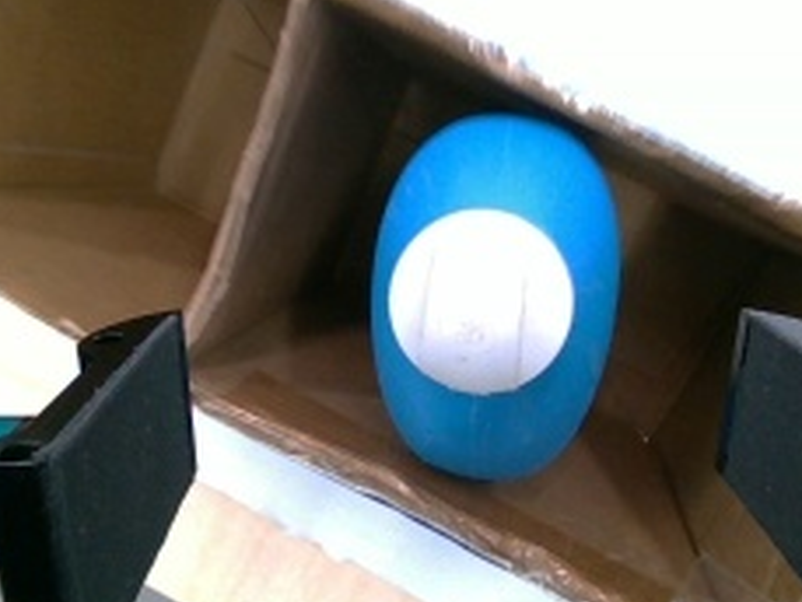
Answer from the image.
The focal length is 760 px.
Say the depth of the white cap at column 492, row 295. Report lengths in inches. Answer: The depth is 5 inches.
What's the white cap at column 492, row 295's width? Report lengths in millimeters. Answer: 32 millimeters, roughly.
